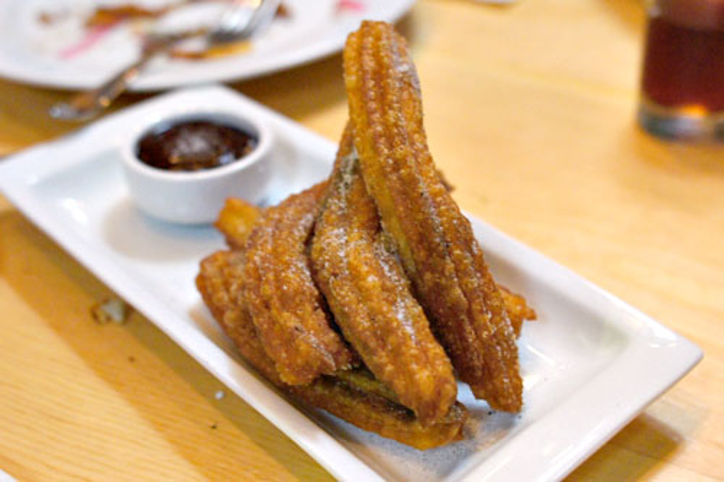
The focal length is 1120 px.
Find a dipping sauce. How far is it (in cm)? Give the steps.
Pixel: (194, 146)
Endpoints: (136, 152), (257, 141)
Span in pixels = √((257 − 136)² + (152 − 141)²) = 121 px
Actual span ≈ 5.5 cm
Distance from the camera = focal length × actual span / span in pixels = 1120 × 5.5 / 121 = 50.9 cm
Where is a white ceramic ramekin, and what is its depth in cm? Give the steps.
Pixel: (197, 184)
Endpoints: (128, 185), (270, 157)
Span in pixels = √((270 − 128)² + (185 − 157)²) = 145 px
Actual span ≈ 6.4 cm
Distance from the camera = focal length × actual span / span in pixels = 1120 × 6.4 / 145 = 49.4 cm
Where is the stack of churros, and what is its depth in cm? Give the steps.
Pixel: (371, 274)
Endpoints: (348, 39), (403, 442)
Span in pixels = √((403 − 348)² + (442 − 39)²) = 407 px
Actual span ≈ 14.3 cm
Distance from the camera = focal length × actual span / span in pixels = 1120 × 14.3 / 407 = 39.4 cm
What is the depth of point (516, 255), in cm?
43.8
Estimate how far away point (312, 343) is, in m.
0.38
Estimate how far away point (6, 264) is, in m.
0.49
